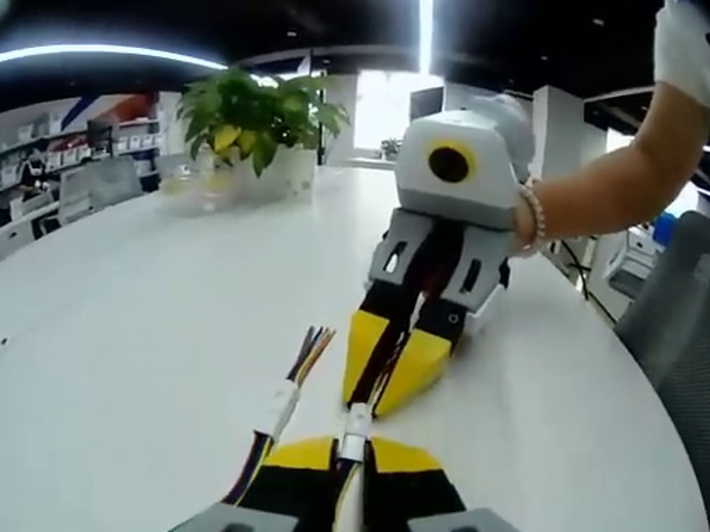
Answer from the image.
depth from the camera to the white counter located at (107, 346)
Somewhere near 15.7 cm.
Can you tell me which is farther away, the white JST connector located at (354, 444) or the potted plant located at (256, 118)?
The potted plant is further.
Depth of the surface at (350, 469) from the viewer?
Looks like 9.9 cm.
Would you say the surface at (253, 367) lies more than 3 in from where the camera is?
Yes
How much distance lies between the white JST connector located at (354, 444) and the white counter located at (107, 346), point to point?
About 19.2 cm, straight-line.
